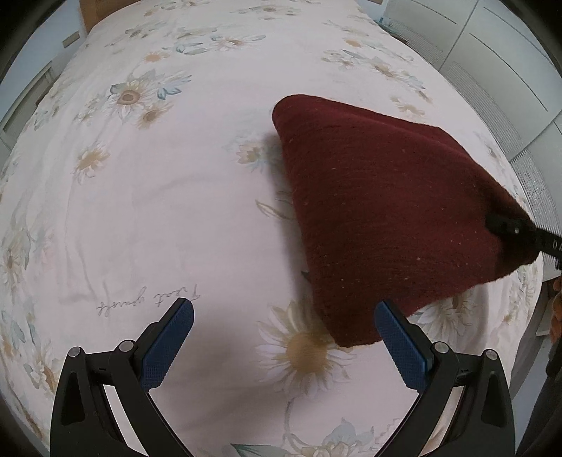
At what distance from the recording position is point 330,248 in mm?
152

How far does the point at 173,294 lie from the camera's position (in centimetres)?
16.8

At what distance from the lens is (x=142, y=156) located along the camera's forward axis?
8.34 inches

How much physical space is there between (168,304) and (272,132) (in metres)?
0.22

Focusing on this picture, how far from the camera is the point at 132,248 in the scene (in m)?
0.17

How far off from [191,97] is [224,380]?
0.36 metres

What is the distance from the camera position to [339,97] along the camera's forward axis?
0.945 feet

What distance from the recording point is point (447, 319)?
0.19 m

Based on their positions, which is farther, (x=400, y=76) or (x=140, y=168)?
(x=400, y=76)

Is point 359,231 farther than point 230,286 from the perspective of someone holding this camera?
No

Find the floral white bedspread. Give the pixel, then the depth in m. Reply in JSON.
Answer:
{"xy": [141, 211], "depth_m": 0.189}

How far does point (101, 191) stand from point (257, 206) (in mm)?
202

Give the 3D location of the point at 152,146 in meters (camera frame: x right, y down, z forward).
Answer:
(-0.163, -0.116, 0.218)

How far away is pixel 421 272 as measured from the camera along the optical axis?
0.13m

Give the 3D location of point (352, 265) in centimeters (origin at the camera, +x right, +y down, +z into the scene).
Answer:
(4.9, 1.9, 14.3)

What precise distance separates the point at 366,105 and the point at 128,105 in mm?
407

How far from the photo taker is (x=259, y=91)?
0.27 m

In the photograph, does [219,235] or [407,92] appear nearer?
[219,235]
